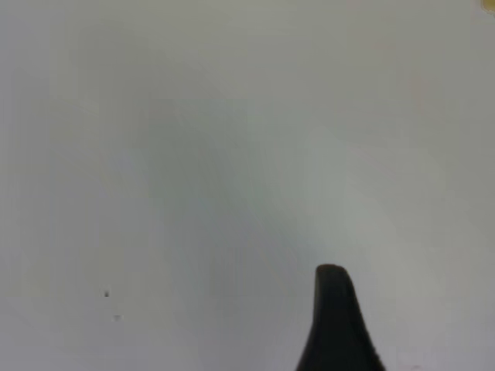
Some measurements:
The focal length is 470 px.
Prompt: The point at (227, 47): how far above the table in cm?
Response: 0.0

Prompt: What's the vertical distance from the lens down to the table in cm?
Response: 41.2

